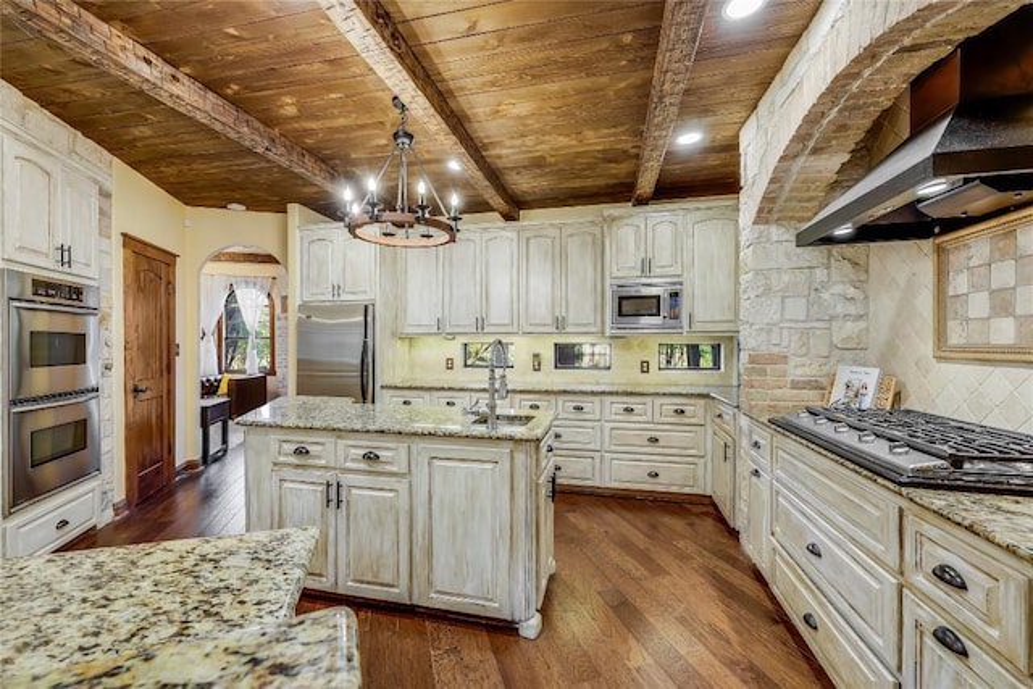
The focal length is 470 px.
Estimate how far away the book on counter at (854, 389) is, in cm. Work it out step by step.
Endpoints: (831, 387), (878, 387)
Physical span ≈ 26.1 cm
Span in pixels = 878 - 831 = 47 px
Depth = focal length × physical span / span in pixels = 470 × 26.1 / 47 = 261.0 cm
